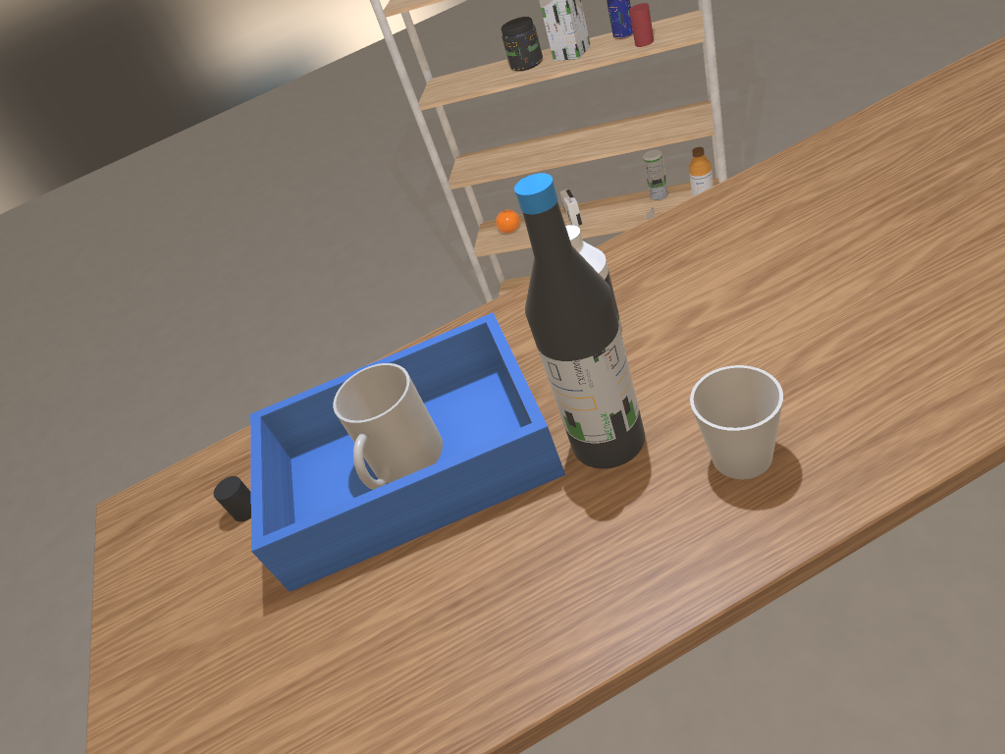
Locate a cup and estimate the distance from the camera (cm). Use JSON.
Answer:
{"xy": [737, 408], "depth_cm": 68.3}

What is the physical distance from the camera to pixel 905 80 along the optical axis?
2.600 m

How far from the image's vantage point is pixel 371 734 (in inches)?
23.50

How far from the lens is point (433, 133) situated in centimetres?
347.5

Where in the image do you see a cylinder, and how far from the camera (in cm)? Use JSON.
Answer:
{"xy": [235, 498], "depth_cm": 79.3}

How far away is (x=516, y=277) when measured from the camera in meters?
2.424

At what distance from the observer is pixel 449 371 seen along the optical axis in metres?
0.853

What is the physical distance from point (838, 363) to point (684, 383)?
0.152 m

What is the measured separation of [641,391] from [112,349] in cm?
269.2

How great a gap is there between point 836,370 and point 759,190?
0.354 m

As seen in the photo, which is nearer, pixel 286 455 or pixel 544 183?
pixel 544 183

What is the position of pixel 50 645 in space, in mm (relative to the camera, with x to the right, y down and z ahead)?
(-1155, 686, 1858)

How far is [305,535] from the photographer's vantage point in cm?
68.4

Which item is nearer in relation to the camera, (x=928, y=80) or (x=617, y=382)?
(x=617, y=382)

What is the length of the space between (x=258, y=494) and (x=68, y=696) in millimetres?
1423

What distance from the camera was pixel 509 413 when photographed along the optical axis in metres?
0.812

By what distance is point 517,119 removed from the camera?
331.0cm

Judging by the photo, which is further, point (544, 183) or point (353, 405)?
point (353, 405)

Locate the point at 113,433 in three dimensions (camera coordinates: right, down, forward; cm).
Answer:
(-131.4, 19.1, 245.4)
